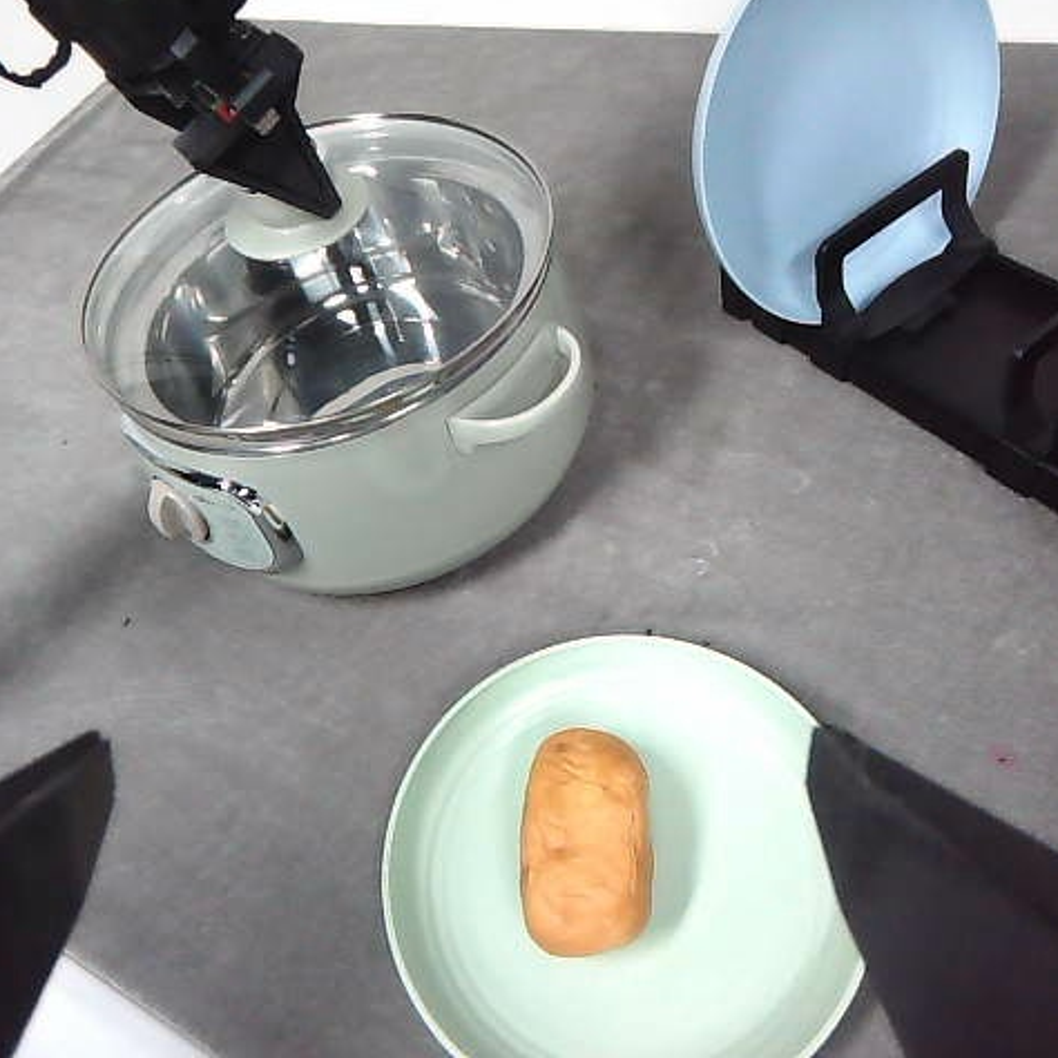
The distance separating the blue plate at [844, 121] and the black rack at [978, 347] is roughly 0.14 m.
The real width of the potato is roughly 0.05 m.
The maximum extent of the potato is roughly 0.09 m.
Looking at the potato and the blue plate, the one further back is the blue plate.
